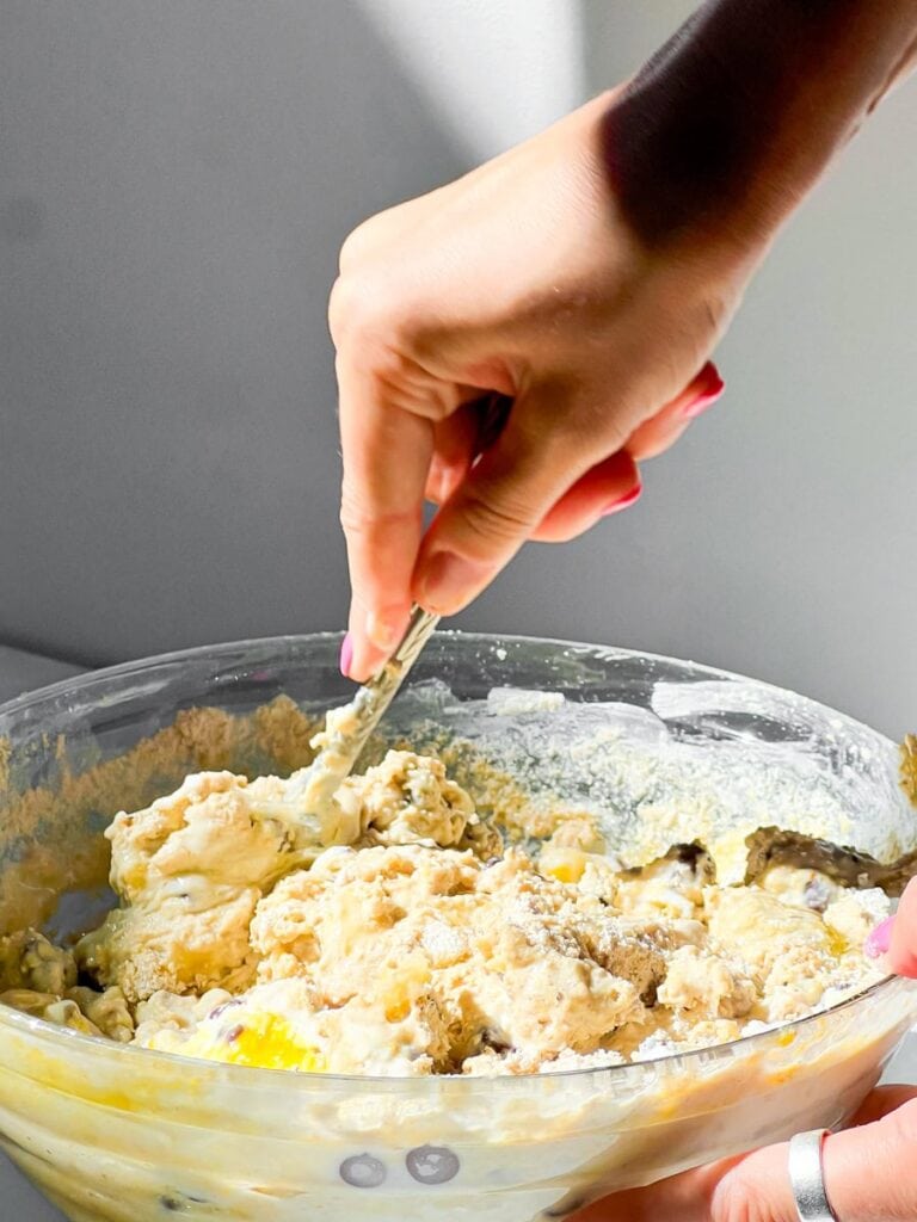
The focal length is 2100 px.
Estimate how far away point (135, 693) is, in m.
0.574
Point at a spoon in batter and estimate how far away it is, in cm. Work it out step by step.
Pixel: (354, 733)
Edge pixels: (307, 816), (424, 611)
Apparent size = sqrt((424 - 307)^2 + (816 - 611)^2) = 236 px
Real size ≈ 6.2 cm
Distance from the camera = focal length * real size / apparent size = 2100 * 6.2 / 236 = 55.2 cm
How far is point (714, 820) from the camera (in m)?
0.587
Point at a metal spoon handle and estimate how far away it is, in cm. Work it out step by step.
Pixel: (389, 679)
Edge pixels: (348, 754), (429, 611)
Apparent size = sqrt((429 - 348)^2 + (754 - 611)^2) = 164 px
Real size ≈ 4.3 cm
Distance from the camera = focal length * real size / apparent size = 2100 * 4.3 / 164 = 55.1 cm
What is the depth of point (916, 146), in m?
0.587
